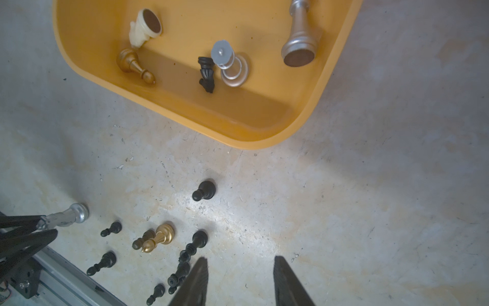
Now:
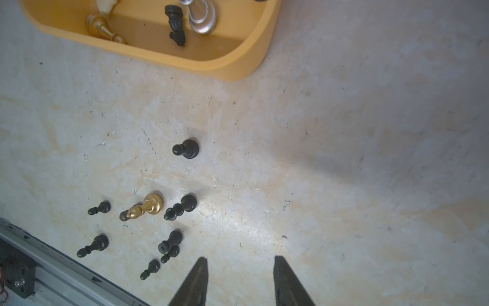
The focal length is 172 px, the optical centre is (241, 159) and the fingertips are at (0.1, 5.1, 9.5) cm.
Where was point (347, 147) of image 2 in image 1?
[359, 216]
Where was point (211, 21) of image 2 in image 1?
[243, 77]
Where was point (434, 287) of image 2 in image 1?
out of view
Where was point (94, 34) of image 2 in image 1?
[124, 68]
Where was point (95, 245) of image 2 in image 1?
[104, 263]
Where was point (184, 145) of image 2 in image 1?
[202, 190]
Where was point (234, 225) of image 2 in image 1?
[242, 266]
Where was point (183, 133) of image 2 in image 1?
[202, 173]
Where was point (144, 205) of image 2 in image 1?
[157, 236]
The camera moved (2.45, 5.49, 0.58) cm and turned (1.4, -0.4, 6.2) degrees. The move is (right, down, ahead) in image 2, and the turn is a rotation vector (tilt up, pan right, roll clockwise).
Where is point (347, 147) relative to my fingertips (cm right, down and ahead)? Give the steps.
In image 1: (359, 216)
Lens distortion: small, but non-square pixels can throw off triangulation
Depth ~ 16.5 cm
Right of the camera = (x - centre x) * depth / focal length = (347 - 241) * 16.5 / 172 = 10.2 cm
Down from the camera = (y - centre y) * depth / focal length = (147 - 159) * 16.5 / 172 = -1.2 cm
From the fingertips = (right, down, depth) - fingertips = (10.2, -1.2, 16.5) - (0.1, 5.1, 9.5) = (10.1, -6.3, 7.0) cm
If I closed now, would that point be between the fingertips? no
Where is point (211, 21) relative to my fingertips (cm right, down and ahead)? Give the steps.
In image 1: (243, 77)
Lens distortion: small
Corrected for the turn = (243, 77) rotated by (-1.4, 0.4, -6.2) degrees = (236, 82)
Parallax in y = 82 - 21 = 61 px
Pixels from centre = 82 - 159 = -77 px
Depth = (focal length * move down - pixels from centre * move ahead) / parallax = (172 * 5.49 - (-77) * 0.58) / 61 = (944.28 - (-44.66)) / 61 = 988.94 / 61 = 16.2 cm
Right of the camera ~ -2.9 cm
Down from the camera ~ -12.2 cm
From the fingertips = (right, down, depth) - fingertips = (-2.9, -12.2, 16.2) - (0.1, 5.1, 9.5) = (-3.0, -17.3, 6.7) cm
If I closed now, would that point be between the fingertips? no
